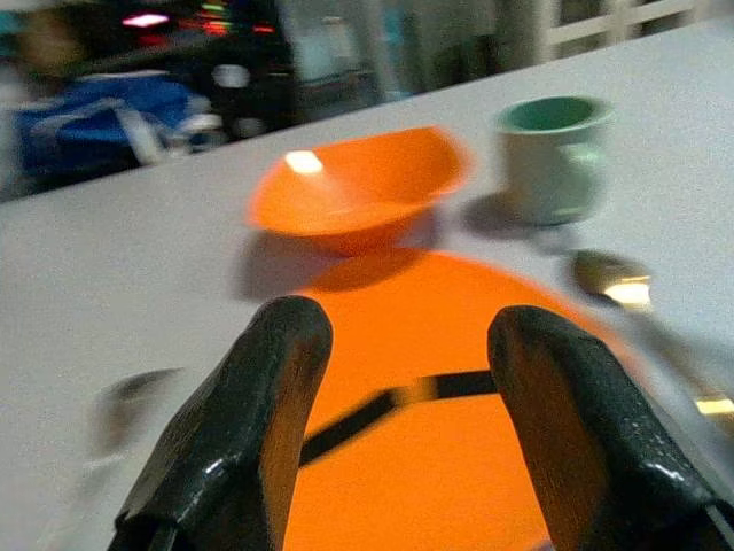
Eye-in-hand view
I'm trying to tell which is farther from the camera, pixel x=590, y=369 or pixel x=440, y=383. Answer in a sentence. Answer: Out of pixel x=590, y=369 and pixel x=440, y=383, the one further from the camera is pixel x=440, y=383.
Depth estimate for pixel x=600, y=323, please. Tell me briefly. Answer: The distance between the lens and pixel x=600, y=323 is 0.279 meters.
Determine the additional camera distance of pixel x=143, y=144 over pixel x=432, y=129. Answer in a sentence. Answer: The depth of pixel x=143, y=144 exceeds that of pixel x=432, y=129 by 0.358 meters.
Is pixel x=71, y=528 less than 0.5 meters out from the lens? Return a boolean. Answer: True
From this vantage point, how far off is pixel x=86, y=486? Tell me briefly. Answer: Judging by eye, pixel x=86, y=486 is 0.267 meters from the camera.
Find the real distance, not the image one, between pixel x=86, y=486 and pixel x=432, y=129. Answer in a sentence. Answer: Taking depth into account, pixel x=86, y=486 and pixel x=432, y=129 are 0.376 meters apart.
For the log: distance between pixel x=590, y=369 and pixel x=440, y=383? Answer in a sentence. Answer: Taking depth into account, pixel x=590, y=369 and pixel x=440, y=383 are 0.199 meters apart.
